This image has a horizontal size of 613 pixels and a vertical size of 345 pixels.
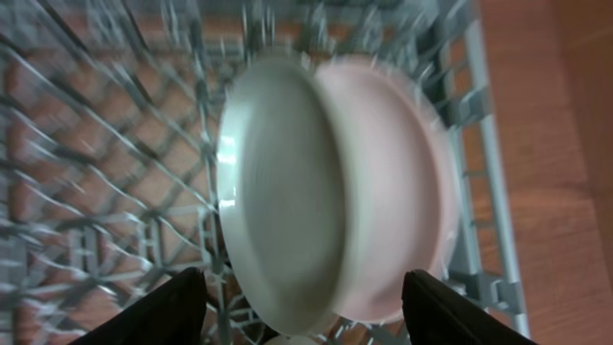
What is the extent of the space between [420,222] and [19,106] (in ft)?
1.116

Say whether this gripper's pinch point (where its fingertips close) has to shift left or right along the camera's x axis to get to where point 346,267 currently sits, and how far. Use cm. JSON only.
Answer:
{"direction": "right", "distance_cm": 2.2}

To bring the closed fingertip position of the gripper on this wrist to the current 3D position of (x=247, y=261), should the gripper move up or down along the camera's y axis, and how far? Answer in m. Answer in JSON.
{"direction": "down", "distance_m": 0.041}

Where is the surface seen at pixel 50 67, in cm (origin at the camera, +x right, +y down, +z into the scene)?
(-22.7, -9.3, 27.7)

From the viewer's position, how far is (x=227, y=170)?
270mm

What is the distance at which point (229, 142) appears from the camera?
26.4 cm

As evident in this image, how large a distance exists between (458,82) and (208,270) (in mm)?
315

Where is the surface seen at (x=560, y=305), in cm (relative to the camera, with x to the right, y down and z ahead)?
(35.2, 18.3, 42.2)

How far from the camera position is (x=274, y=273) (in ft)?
0.779

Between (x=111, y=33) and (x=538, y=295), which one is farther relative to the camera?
(x=538, y=295)

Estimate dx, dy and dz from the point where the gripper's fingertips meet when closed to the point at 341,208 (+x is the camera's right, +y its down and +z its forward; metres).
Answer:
(0.020, -0.015, 0.073)

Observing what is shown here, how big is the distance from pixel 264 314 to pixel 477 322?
196mm

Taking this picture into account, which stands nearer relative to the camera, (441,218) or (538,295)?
(441,218)

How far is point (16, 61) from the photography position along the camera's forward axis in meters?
0.271

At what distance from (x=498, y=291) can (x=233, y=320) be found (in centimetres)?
26.2

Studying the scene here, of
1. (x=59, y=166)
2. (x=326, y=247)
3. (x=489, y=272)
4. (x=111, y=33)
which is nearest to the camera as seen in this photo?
(x=326, y=247)

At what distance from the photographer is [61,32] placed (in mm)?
282

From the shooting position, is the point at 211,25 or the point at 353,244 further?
the point at 211,25

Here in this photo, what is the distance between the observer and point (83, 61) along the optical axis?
287 millimetres

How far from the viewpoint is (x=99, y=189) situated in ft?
0.919

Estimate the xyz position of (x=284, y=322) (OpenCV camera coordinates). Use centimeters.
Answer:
(-1.3, 10.2, 21.0)

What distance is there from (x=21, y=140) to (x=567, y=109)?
26.73 inches

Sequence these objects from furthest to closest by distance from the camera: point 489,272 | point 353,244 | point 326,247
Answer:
point 489,272, point 326,247, point 353,244

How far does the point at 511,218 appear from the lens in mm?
416

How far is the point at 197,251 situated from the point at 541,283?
0.446 metres

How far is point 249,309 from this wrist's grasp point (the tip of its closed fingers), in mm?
235

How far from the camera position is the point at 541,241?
425 millimetres
